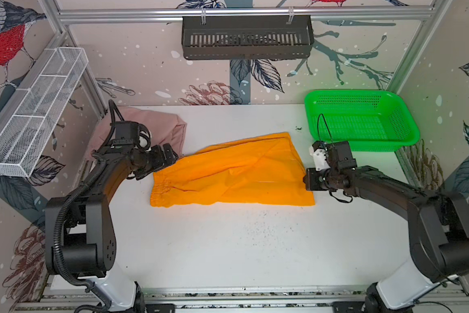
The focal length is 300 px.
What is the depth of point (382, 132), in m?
1.14
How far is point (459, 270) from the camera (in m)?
0.47
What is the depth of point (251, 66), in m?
1.13
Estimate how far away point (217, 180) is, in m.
0.96
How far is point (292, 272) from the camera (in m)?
0.82
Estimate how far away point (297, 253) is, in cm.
86.0
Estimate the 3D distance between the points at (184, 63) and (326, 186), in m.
0.67
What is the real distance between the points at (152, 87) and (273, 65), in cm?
49.5
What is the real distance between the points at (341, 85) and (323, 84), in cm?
7.1
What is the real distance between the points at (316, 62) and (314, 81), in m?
0.10
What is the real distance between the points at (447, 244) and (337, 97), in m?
0.77
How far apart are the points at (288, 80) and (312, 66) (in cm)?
10.5
